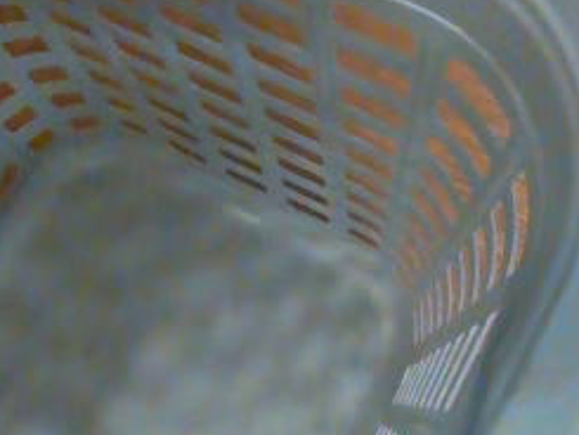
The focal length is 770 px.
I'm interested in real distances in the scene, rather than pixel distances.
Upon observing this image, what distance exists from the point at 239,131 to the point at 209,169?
8.2 centimetres

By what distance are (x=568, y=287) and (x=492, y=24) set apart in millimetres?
60

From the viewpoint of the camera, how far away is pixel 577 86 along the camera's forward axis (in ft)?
0.475

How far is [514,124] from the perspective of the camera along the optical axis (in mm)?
171

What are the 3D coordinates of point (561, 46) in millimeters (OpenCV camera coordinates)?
(53, -33, 148)

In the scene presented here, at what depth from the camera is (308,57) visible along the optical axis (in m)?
0.238

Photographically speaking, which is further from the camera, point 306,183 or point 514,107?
point 306,183

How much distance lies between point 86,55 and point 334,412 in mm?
208

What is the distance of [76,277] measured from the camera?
16.63 inches

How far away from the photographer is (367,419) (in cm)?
37.9

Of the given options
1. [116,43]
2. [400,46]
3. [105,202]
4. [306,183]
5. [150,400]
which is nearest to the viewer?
[400,46]

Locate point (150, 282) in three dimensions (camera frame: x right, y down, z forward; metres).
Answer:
(-0.074, 0.035, 0.416)

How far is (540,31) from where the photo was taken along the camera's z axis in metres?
0.151

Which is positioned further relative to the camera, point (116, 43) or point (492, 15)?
point (116, 43)

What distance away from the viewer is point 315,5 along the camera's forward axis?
0.206 m

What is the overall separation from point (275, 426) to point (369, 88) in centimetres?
21.4

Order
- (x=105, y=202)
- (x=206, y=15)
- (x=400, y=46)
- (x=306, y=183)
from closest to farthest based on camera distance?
(x=400, y=46), (x=206, y=15), (x=306, y=183), (x=105, y=202)

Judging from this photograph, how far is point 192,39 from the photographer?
271 mm

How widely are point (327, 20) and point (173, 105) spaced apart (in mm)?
163

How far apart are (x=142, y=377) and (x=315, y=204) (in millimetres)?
128

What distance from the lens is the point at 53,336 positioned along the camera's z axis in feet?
1.361

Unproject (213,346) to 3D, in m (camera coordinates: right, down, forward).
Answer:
(-0.039, 0.068, 0.402)

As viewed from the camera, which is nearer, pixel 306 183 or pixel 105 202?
pixel 306 183
